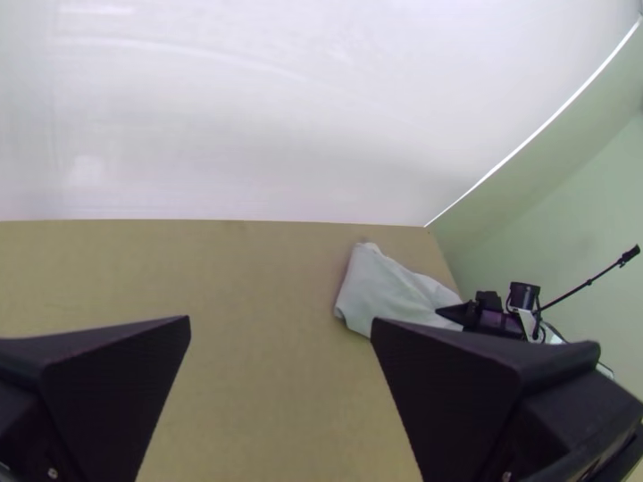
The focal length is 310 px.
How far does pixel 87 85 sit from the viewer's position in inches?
11.75

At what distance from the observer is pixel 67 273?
0.32 meters

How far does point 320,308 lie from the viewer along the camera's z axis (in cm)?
53.7

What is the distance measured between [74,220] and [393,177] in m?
0.75

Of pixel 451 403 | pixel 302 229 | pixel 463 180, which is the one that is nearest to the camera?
pixel 451 403

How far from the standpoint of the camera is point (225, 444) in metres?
0.33

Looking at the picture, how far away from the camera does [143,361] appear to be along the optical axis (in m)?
0.07

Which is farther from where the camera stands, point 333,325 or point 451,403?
point 333,325

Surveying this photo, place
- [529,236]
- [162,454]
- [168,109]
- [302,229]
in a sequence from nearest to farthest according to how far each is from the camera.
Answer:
[162,454]
[168,109]
[302,229]
[529,236]

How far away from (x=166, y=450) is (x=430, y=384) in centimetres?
37.7

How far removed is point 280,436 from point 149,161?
50.9 centimetres

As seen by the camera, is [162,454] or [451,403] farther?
[162,454]

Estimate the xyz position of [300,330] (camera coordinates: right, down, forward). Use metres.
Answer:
(-0.032, 0.147, 0.491)

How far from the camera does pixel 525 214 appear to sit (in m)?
1.67

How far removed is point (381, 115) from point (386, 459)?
662 millimetres

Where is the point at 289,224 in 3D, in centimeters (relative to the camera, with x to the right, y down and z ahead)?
(-6.2, -3.3, 60.4)

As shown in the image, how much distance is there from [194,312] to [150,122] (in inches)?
12.18

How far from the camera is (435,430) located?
6.7 cm

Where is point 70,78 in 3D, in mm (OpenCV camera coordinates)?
(-336, -233, 274)

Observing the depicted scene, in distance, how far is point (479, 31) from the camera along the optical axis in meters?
0.45

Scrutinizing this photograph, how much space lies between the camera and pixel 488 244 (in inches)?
75.18

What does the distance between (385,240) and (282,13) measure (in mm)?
556

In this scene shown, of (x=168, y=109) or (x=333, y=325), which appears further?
(x=333, y=325)
